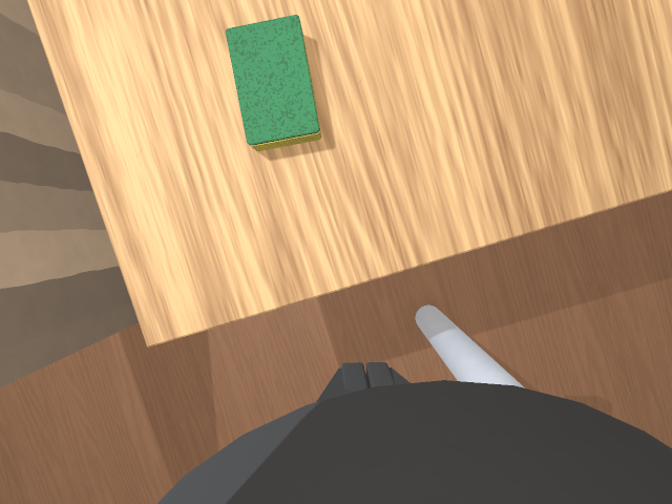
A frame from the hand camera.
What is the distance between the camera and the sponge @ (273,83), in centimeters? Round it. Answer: approximately 36 cm
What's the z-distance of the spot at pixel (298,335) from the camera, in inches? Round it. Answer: approximately 51 in
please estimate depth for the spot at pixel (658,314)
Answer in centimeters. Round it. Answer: approximately 126 cm
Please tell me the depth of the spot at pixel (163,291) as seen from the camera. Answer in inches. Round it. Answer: approximately 16 in
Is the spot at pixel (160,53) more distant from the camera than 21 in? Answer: no
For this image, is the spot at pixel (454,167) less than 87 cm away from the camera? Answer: yes
